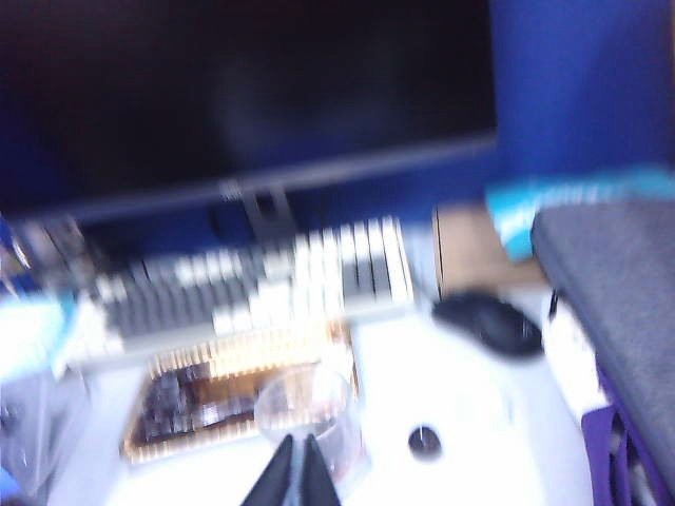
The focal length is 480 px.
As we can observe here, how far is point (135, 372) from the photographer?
594 millimetres

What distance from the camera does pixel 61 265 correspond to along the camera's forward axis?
0.71 meters

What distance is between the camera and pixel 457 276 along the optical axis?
1.896 ft

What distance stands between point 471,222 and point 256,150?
0.31m

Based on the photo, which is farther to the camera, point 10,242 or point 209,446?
point 10,242

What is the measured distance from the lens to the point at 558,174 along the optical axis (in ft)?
2.21

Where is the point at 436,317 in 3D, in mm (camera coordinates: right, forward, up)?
(106, 551, -76)

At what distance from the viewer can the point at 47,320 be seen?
0.65 metres

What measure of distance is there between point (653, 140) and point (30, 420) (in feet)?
2.69

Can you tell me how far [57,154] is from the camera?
563 mm

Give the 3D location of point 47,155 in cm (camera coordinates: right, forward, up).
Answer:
(-34.6, 56.4, 11.3)

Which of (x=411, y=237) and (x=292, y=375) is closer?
(x=292, y=375)

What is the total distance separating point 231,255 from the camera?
688 millimetres

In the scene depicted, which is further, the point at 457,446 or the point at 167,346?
the point at 167,346

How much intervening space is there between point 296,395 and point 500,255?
1.049 feet

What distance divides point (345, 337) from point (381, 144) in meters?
0.22

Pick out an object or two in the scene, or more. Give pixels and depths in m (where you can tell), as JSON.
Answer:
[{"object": "mouse", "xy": [490, 322], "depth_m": 0.493}, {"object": "cherry", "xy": [425, 441], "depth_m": 0.427}, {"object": "glass", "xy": [306, 413]}]

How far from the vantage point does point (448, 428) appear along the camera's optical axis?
0.43 meters
